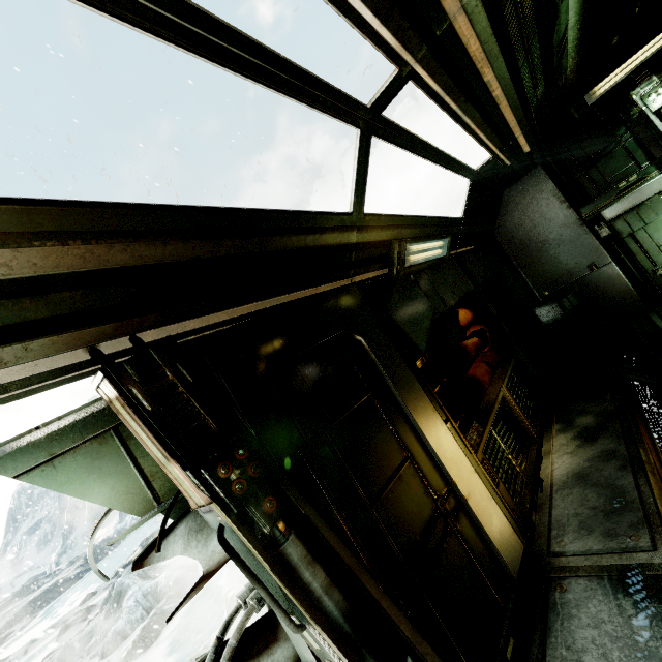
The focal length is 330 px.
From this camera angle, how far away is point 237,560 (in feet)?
4.00

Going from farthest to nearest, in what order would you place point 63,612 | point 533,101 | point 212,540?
1. point 63,612
2. point 533,101
3. point 212,540

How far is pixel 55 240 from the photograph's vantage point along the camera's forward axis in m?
1.12

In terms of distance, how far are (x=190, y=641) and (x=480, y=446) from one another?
29.1 ft

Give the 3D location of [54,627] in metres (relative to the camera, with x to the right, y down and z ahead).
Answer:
(-12.47, 13.36, 14.92)

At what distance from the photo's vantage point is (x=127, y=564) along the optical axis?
17328 millimetres

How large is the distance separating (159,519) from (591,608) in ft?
119

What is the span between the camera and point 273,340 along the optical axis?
79.0 inches

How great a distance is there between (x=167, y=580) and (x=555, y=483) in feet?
37.7

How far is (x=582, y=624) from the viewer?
6.84 ft

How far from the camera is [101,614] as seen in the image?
10.6m

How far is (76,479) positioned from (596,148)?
985cm

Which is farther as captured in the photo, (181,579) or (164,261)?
(181,579)

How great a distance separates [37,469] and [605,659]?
3.22 meters

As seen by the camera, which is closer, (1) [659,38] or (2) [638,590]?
(2) [638,590]

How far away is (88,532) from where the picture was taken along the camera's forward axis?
136 feet

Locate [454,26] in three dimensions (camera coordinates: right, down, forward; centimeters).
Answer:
(78, -193, 210)

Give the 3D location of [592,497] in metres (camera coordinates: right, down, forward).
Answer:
(2.33, 1.48, 2.95)

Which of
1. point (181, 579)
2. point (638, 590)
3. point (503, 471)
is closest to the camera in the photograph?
point (638, 590)

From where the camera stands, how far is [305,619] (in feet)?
4.08

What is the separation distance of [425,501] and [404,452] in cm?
32

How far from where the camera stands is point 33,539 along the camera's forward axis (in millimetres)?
79250

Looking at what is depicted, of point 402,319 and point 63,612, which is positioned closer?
point 402,319
